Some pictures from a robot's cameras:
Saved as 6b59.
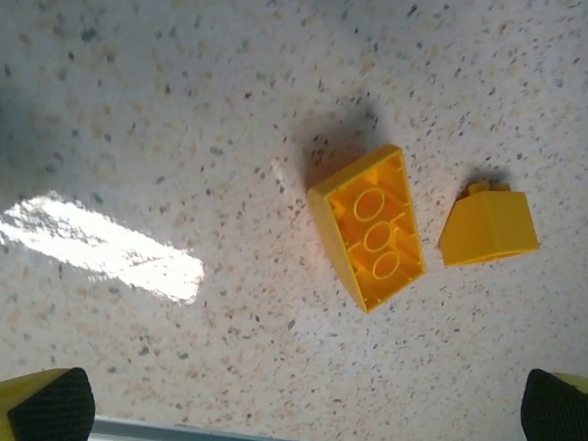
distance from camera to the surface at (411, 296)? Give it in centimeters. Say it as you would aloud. twenty-three centimetres
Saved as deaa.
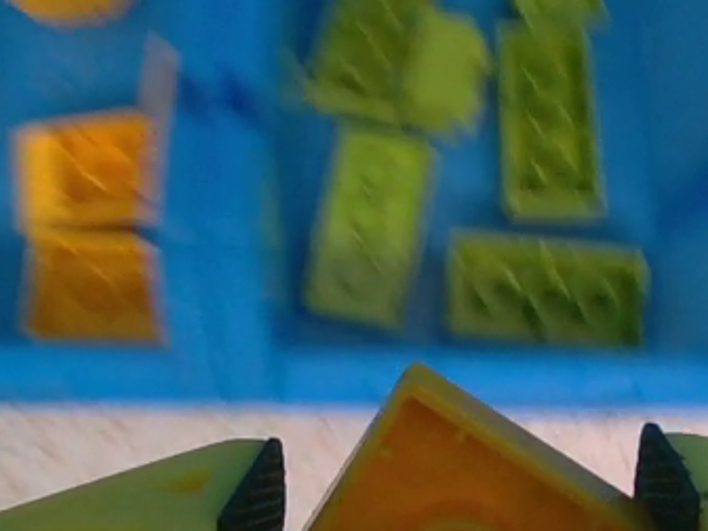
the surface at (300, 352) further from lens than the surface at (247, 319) yes
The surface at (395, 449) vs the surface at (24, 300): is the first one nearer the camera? yes
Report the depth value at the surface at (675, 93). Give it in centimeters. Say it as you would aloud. twenty-six centimetres
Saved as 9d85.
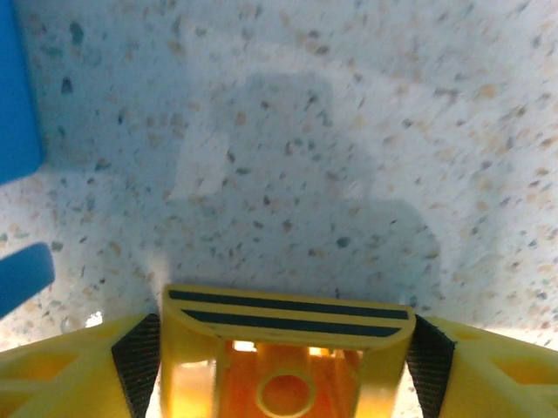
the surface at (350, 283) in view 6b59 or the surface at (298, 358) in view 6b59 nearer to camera the surface at (350, 283) in view 6b59
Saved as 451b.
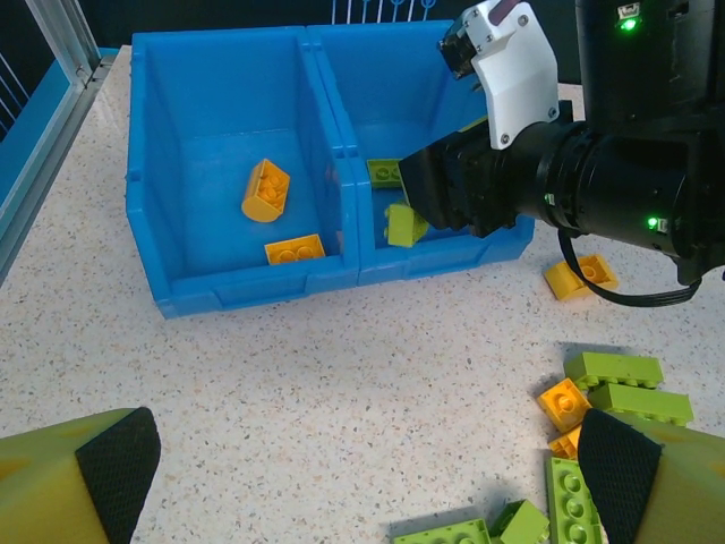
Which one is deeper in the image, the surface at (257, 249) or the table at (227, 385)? the surface at (257, 249)
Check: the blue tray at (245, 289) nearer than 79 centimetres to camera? yes
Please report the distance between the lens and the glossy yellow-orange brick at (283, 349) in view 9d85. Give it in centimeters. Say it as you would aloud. eight centimetres
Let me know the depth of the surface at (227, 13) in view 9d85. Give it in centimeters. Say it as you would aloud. eight centimetres
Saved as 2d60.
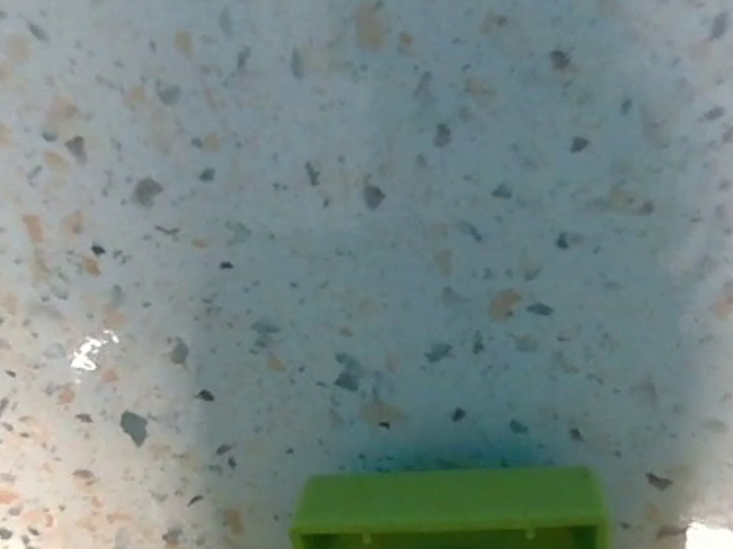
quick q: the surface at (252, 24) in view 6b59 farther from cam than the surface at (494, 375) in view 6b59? no
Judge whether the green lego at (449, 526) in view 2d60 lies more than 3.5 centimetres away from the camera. yes
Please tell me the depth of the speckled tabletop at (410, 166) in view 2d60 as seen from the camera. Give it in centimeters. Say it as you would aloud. eight centimetres
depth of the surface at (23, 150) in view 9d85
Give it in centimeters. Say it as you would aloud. seven centimetres
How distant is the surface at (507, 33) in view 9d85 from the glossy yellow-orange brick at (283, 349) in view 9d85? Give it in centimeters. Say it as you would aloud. nine centimetres
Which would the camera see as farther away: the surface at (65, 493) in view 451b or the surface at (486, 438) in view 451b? the surface at (486, 438) in view 451b
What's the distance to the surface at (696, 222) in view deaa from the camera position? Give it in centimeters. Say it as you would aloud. twenty-five centimetres
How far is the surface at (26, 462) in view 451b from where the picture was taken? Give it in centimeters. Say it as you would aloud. seven centimetres
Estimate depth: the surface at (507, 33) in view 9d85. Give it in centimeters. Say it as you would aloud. eight centimetres
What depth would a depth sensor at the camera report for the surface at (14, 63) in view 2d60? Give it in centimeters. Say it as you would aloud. eight centimetres
